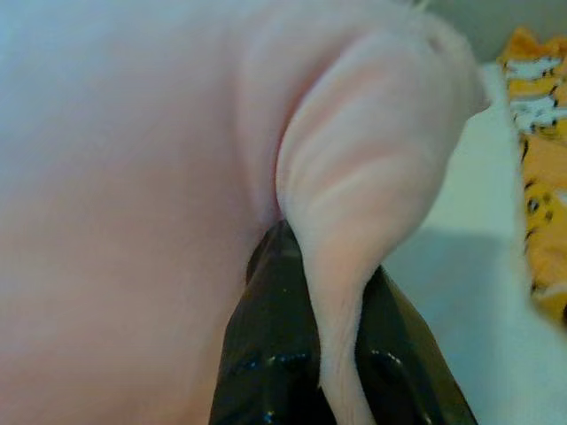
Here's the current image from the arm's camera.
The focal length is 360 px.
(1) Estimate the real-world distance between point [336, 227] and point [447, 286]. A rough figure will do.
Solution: 12 inches
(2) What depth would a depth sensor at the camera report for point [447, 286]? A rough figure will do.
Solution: 13 inches
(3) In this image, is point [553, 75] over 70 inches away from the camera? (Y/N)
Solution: N
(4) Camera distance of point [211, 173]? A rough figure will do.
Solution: 4 inches
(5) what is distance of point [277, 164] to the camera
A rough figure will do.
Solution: 4 inches
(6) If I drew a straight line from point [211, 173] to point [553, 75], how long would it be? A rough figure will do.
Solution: 36 inches
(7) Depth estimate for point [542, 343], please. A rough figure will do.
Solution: 10 inches
